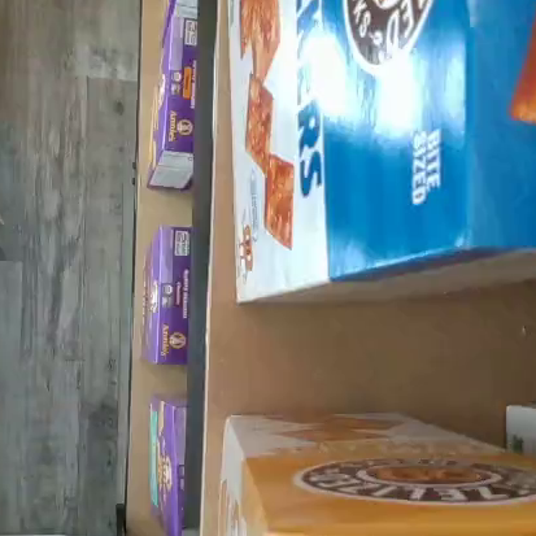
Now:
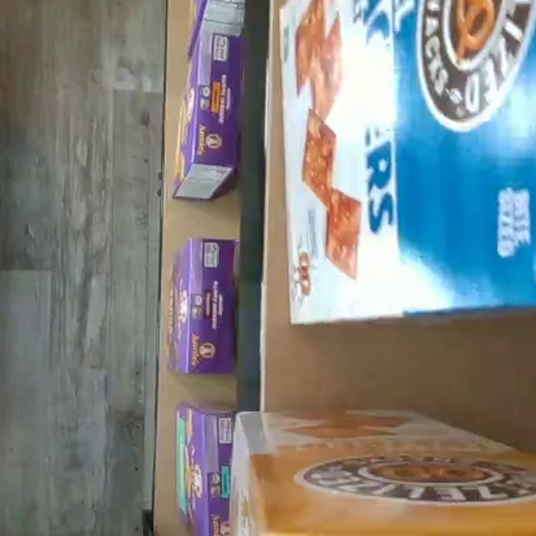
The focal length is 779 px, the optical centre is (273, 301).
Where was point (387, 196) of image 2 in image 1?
[316, 155]
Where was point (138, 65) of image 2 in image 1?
[111, 52]
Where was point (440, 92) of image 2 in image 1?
[364, 36]
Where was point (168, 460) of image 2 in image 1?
[141, 453]
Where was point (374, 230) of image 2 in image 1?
[305, 193]
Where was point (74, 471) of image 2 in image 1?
[46, 465]
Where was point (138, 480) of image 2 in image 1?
[111, 475]
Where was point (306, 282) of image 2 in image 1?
[249, 256]
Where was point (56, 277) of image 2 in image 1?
[27, 268]
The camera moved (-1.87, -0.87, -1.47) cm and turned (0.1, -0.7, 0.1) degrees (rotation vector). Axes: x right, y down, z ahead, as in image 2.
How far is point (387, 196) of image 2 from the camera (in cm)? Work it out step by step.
In image 1: (316, 155)
Lens distortion: small
Corrected for the turn = (316, 155) rotated by (-0.1, 0.7, -0.1) degrees = (325, 156)
Parallax in x = 325 - 387 = -62 px
Pixels from centre = 325 - 273 = 52 px
Depth = (focal length * move right - pixels from centre * move ahead) / parallax = (779 * (-1.87) - 52 * (-1.47)) / (-62) = (-1456.73 - (-76.44)) / (-62) = -1380.29 / (-62) = 22.3 cm
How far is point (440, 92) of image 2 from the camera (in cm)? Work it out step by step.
In image 1: (364, 36)
Lens distortion: small
Corrected for the turn = (364, 36) rotated by (-0.1, 0.7, -0.1) degrees = (373, 37)
Parallax in x = 373 - 440 = -67 px
Pixels from centre = 373 - 273 = 100 px
Depth = (focal length * move right - pixels from centre * move ahead) / parallax = (779 * (-1.87) - 100 * (-1.47)) / (-67) = (-1456.73 - (-147)) / (-67) = -1309.73 / (-67) = 19.5 cm
